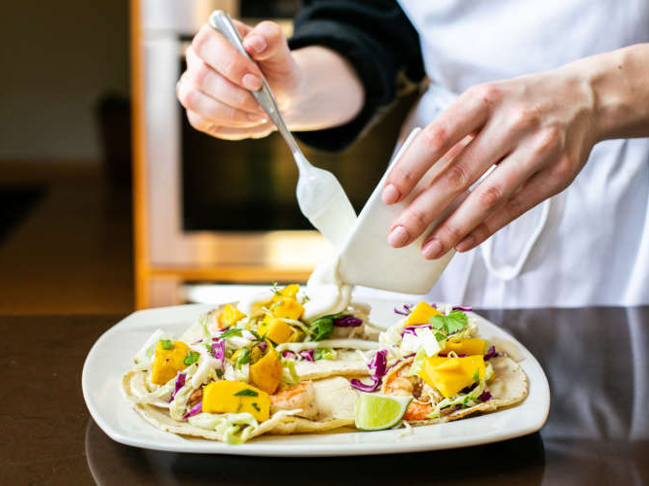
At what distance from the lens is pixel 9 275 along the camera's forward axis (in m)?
3.80

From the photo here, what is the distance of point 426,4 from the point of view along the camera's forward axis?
4.45ft

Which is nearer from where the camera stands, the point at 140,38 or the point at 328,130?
the point at 328,130

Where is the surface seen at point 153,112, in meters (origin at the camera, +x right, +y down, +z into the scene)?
(-0.50, -0.38, 2.29)

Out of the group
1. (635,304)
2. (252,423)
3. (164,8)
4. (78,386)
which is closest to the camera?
(252,423)

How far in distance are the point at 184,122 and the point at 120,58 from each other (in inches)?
147

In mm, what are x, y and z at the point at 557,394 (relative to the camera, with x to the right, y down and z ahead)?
(249, 162, 855)

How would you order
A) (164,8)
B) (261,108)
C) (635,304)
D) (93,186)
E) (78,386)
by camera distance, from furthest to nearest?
(93,186) → (164,8) → (635,304) → (261,108) → (78,386)

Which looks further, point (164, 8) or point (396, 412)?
point (164, 8)

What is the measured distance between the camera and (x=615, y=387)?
2.88 ft

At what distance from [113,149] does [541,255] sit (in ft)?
15.0

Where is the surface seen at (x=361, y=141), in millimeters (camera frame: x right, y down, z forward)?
(106, -293, 2289)

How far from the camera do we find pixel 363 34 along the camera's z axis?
4.67 feet

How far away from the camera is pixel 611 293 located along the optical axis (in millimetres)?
1362

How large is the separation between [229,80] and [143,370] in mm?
399

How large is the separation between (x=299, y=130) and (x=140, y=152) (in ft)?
3.30

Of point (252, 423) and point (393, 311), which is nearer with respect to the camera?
point (252, 423)

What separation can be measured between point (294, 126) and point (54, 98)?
4.87m

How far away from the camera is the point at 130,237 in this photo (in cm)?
456

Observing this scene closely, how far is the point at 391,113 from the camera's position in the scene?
227cm

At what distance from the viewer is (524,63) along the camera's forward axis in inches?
51.0

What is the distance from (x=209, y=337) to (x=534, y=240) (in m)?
0.55

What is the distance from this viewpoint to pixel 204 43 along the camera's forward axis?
1.00 metres
